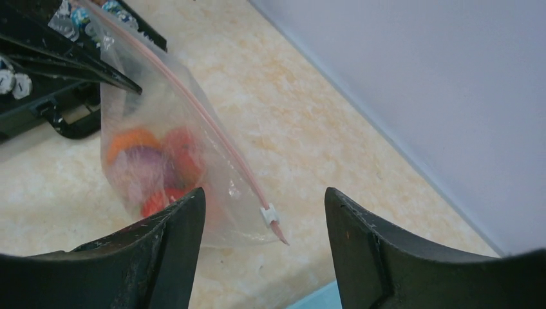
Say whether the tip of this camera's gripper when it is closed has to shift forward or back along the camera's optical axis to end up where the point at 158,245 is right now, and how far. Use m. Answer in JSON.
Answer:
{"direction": "back", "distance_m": 0.065}

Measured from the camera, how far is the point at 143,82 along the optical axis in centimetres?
21.3

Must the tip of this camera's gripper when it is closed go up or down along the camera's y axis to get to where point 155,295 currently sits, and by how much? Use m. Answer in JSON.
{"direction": "down", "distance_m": 0.021}

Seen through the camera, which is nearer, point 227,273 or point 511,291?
point 511,291

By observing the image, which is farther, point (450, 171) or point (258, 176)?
point (450, 171)

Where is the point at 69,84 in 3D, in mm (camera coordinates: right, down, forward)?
(-310, -109, 417)

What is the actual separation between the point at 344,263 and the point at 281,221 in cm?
36.3

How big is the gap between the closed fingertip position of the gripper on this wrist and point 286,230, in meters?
0.332

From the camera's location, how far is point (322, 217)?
494 millimetres

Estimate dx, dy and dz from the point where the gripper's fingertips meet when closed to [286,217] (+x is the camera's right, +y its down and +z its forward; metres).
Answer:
(0.026, 0.083, 0.326)

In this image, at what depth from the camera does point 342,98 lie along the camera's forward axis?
0.653 meters

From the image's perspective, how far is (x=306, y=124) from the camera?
0.585m

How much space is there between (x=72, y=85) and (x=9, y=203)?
184mm

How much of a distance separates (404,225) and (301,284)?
24.3 cm

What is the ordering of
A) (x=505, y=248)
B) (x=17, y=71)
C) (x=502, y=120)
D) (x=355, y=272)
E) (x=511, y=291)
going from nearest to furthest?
1. (x=511, y=291)
2. (x=355, y=272)
3. (x=17, y=71)
4. (x=502, y=120)
5. (x=505, y=248)

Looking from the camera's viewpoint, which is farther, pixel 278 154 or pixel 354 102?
pixel 354 102

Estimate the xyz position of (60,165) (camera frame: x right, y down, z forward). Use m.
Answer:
(-0.319, 0.013, 0.413)

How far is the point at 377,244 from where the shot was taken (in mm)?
80

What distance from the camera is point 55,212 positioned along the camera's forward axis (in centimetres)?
38.2

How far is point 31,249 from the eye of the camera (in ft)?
1.166

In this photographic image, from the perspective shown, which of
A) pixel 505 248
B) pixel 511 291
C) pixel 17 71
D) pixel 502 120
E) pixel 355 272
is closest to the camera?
pixel 511 291

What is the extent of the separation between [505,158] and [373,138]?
0.775ft

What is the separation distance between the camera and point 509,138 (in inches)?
19.05

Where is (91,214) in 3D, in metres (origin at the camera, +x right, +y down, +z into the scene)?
(-0.260, 0.082, 0.393)

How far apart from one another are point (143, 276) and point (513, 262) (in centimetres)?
7.9

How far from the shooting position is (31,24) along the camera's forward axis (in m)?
0.156

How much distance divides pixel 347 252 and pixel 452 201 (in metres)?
0.615
